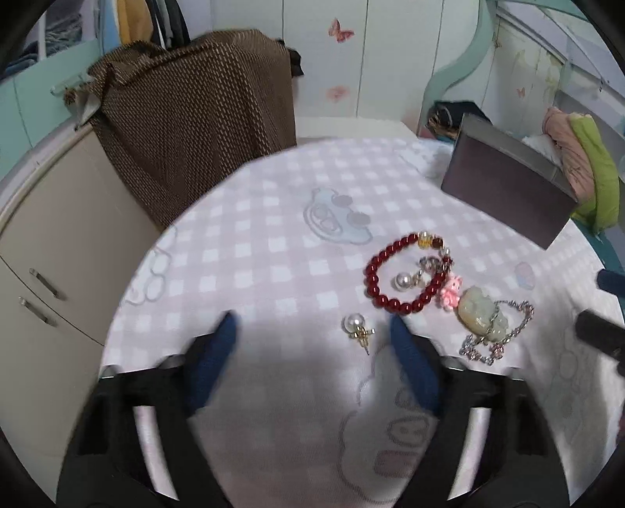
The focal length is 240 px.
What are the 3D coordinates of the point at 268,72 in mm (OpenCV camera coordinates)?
(-120, -483, 508)

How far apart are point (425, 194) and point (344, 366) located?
0.569 ft

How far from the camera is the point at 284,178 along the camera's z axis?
21.7 centimetres

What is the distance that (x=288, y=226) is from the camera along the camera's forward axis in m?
0.177

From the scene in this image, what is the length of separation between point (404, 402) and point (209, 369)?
9.6 centimetres

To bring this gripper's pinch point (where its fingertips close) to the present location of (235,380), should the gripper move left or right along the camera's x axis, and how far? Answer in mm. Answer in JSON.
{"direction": "left", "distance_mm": 40}

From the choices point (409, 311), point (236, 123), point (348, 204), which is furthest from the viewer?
point (236, 123)

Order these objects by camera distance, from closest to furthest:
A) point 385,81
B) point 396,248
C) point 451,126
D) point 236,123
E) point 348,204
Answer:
point 396,248, point 348,204, point 236,123, point 451,126, point 385,81

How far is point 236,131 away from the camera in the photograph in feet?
1.548

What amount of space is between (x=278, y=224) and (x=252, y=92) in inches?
16.53

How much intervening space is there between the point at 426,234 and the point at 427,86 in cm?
132.9

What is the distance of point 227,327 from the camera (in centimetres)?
10.7

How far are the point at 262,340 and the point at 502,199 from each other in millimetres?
233

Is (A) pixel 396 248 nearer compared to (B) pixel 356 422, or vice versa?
(B) pixel 356 422

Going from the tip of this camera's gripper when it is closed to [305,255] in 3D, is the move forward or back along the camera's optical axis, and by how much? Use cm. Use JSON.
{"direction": "forward", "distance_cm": 3.0}

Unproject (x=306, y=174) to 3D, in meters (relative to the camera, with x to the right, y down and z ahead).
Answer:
(-0.006, -0.073, 0.221)

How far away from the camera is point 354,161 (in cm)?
23.8

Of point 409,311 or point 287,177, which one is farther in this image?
point 287,177

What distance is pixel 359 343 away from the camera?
122 millimetres

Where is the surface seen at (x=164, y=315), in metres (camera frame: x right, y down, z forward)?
(-0.095, 0.041, 0.129)

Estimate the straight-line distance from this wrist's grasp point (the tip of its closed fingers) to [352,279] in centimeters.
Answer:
3.5

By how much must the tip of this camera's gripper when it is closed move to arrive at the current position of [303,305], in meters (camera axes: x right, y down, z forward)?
(-0.005, -0.003, 0.007)

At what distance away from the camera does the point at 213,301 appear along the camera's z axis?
13.7 centimetres

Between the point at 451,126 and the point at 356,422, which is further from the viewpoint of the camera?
the point at 451,126

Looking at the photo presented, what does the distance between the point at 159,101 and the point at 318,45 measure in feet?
2.879

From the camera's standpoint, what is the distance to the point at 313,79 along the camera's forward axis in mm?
998

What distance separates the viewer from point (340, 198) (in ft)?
0.650
